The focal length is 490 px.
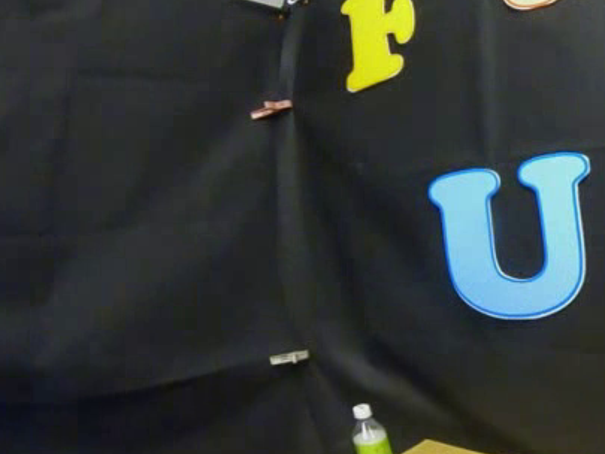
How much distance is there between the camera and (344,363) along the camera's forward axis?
1.18m

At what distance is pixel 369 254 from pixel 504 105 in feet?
1.60

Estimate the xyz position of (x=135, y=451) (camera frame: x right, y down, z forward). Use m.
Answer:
(-0.445, 0.537, 0.985)

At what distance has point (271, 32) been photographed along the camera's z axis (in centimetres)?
137.6

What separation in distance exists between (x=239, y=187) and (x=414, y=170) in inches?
18.92

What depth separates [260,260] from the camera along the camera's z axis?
1.25 metres

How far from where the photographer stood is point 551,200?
2.375 feet

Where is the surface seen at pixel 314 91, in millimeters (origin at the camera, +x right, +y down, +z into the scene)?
(6, -399, 1255)

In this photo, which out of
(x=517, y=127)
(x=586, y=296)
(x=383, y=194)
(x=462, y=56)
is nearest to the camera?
(x=586, y=296)

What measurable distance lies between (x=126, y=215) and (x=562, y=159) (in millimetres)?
927

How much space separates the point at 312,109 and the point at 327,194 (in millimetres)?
264

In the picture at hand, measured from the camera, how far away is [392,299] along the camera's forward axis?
3.484 ft

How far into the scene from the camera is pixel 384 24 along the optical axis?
104.2 centimetres

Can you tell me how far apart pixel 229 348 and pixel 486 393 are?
0.61 meters

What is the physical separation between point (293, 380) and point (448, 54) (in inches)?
36.85

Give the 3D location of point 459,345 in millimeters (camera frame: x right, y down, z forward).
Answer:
(306, 272, 912)

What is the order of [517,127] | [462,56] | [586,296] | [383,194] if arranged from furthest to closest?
[383,194]
[462,56]
[517,127]
[586,296]

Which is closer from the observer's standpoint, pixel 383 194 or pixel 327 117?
pixel 383 194

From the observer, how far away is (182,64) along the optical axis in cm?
122.8

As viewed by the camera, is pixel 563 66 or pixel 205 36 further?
pixel 205 36

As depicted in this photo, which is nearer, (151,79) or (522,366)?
(522,366)

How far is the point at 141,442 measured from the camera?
3.273 feet

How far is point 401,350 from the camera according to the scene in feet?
3.46
